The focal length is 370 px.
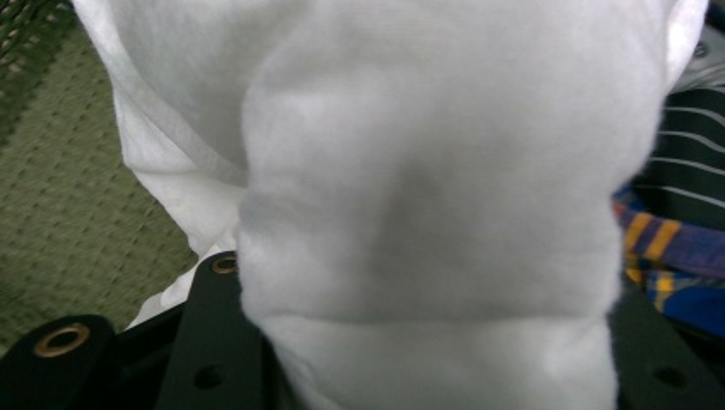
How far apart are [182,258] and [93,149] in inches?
5.44

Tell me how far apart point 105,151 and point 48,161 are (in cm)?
5.6

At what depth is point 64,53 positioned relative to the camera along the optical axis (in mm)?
363

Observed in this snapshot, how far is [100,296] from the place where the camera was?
1.126ft

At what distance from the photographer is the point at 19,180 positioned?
35.3 centimetres

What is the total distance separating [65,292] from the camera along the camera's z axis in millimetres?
344

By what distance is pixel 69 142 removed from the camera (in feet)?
1.17

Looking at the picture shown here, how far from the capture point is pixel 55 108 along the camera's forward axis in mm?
359

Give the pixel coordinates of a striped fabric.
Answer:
(683, 128)

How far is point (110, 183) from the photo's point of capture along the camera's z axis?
35.2cm

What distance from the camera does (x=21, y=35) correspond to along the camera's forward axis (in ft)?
1.19

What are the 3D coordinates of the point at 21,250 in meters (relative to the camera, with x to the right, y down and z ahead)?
(-0.322, 0.043, 0.348)

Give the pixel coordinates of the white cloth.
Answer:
(428, 197)

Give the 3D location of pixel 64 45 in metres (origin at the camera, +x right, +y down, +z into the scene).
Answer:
(-0.295, -0.158, 0.363)

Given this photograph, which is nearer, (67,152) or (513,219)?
(513,219)

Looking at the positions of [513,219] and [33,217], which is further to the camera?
[33,217]

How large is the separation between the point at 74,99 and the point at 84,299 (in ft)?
0.63

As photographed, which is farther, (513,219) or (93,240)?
(93,240)

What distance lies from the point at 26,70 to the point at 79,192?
133 mm
